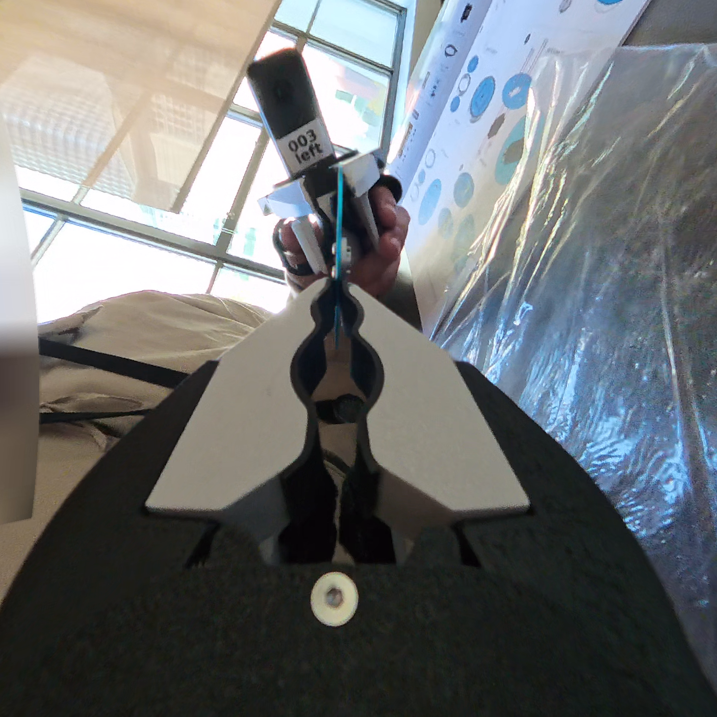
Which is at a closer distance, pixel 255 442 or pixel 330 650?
pixel 330 650

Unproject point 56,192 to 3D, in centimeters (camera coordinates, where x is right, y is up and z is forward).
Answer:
(-153.9, 84.8, 186.9)

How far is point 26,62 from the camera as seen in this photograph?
184.7 centimetres

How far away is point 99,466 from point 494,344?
6.59 inches

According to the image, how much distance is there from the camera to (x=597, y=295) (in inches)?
5.52

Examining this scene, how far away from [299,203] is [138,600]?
0.574 feet

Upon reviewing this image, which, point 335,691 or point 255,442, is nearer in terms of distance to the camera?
point 335,691

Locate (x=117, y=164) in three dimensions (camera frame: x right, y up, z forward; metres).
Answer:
(-1.207, 0.977, 1.837)

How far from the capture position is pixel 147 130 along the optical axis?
1.961 m

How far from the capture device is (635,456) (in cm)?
11.6

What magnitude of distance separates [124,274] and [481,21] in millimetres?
2026

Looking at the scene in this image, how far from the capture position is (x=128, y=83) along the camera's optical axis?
2.024 m

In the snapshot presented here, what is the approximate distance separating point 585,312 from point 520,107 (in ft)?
0.495

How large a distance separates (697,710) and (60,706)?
69mm

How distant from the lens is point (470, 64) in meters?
0.306

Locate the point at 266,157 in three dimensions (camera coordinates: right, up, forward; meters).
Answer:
(-0.618, 1.340, 2.473)

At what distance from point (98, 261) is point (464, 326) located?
85.27 inches

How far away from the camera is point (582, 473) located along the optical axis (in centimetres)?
7.3

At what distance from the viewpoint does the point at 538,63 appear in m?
0.212

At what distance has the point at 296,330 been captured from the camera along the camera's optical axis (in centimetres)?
10.5
